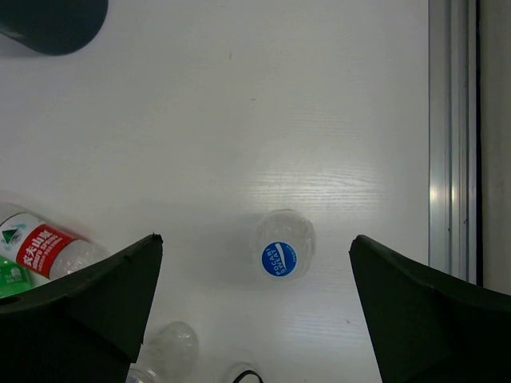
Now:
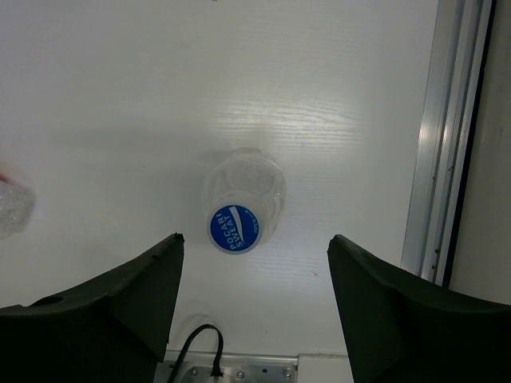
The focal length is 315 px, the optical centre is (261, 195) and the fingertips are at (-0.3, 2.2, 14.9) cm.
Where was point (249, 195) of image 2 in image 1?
[288, 237]
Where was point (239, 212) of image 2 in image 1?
[282, 247]
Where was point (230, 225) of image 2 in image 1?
[276, 256]
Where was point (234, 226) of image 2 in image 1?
[279, 257]
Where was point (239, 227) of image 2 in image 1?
[283, 257]
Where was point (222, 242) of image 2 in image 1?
[270, 269]
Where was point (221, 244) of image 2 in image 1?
[270, 271]
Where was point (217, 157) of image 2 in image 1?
[258, 217]
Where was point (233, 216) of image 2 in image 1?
[278, 250]
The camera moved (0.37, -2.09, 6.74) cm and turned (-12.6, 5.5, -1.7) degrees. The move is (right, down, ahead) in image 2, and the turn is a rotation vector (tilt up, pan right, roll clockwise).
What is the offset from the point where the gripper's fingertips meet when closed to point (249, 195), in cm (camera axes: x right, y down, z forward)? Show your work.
In image 1: (288, 237)
Lens distortion: small
Corrected for the turn = (288, 237) rotated by (12.6, -5.5, 1.7) degrees = (257, 168)
Parallax in y = 168 - 195 = -27 px
Pixels from centre = 168 - 195 = -27 px
Depth = (focal length · move down - pixels from centre · move ahead) / parallax = (315 · (-2.09) - (-27) · 6.74) / (-27) = (-658.35 - (-181.98)) / (-27) = -476.37 / (-27) = 17.6 cm
Right of the camera = (x - centre x) · depth / focal length = (249 - 261) · 17.6 / 315 = -0.7 cm
Down from the camera = (y - centre y) · depth / focal length = (195 - 195) · 17.6 / 315 = 0.0 cm
From the fingertips = (right, down, depth) - fingertips = (-0.7, 0.0, 17.6) - (-0.3, 2.2, 14.9) = (-0.4, -2.2, 2.7) cm
Between the fingers? no
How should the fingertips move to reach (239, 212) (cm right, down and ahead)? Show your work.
In image 1: (282, 247)
Lens distortion: small
Corrected for the turn = (282, 247) rotated by (12.6, -5.5, 1.7) degrees = (251, 177)
Parallax in y = 177 - 212 = -35 px
Pixels from centre = 177 - 195 = -18 px
Depth = (focal length · move down - pixels from centre · move ahead) / parallax = (315 · (-2.09) - (-18) · 6.74) / (-35) = (-658.35 - (-121.32)) / (-35) = -537.03 / (-35) = 15.3 cm
Right of the camera = (x - centre x) · depth / focal length = (239 - 261) · 15.3 / 315 = -1.1 cm
Down from the camera = (y - centre y) · depth / focal length = (212 - 195) · 15.3 / 315 = 0.8 cm
From the fingertips = (right, down, depth) - fingertips = (-1.1, 0.8, 15.3) - (-0.3, 2.2, 14.9) = (-0.8, -1.4, 0.4) cm
Between the fingers? maybe
